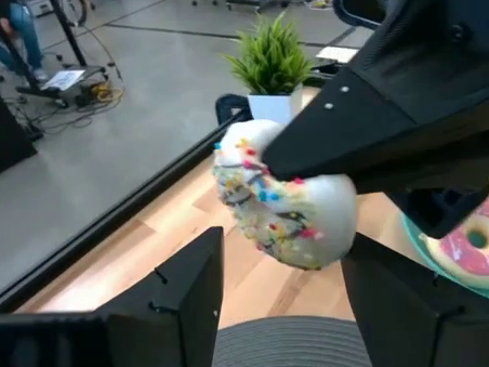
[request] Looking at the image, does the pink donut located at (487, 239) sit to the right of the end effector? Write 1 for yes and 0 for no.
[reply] 1
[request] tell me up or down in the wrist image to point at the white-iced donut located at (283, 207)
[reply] Up
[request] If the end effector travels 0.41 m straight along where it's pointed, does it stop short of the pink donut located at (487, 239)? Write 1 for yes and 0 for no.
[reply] 0
